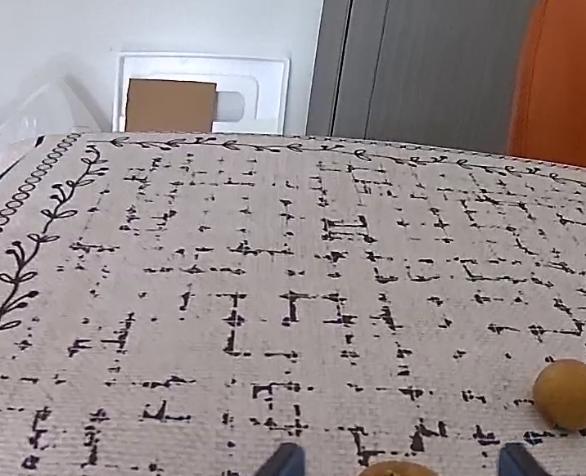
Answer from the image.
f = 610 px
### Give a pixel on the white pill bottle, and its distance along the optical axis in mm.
Not in this picture.

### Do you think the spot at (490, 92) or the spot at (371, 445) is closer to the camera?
The spot at (371, 445).

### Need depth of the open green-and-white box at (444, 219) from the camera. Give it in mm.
No open green-and-white box in this image.

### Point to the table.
(166, 298)

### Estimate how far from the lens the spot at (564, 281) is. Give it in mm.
297 mm.

